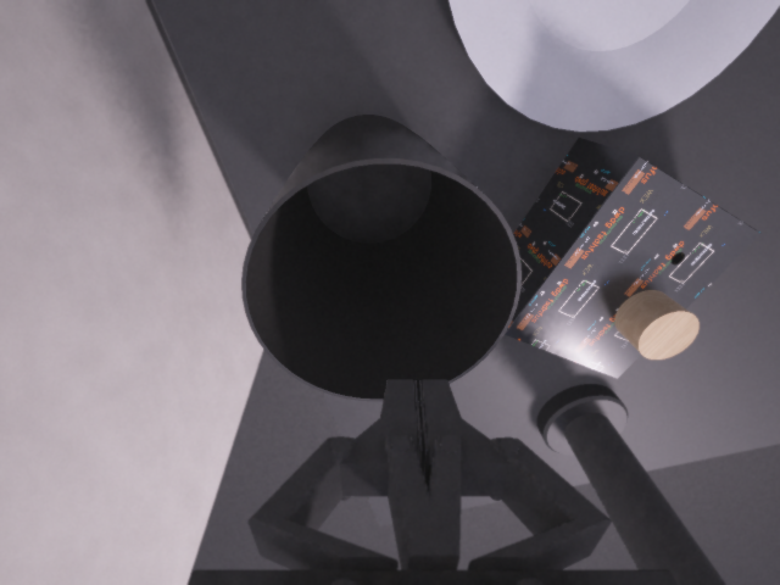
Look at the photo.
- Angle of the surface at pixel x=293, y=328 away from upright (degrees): 0
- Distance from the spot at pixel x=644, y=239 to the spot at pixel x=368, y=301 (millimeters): 176
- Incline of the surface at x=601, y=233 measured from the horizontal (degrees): 0
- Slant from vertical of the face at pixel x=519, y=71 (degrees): 80
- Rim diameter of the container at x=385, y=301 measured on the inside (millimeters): 95
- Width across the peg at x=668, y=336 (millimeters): 38
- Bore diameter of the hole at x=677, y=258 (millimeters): 9
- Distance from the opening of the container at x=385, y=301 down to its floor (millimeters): 156
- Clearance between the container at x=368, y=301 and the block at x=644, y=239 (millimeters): 73
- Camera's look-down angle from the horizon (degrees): 59
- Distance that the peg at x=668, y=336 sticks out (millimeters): 27
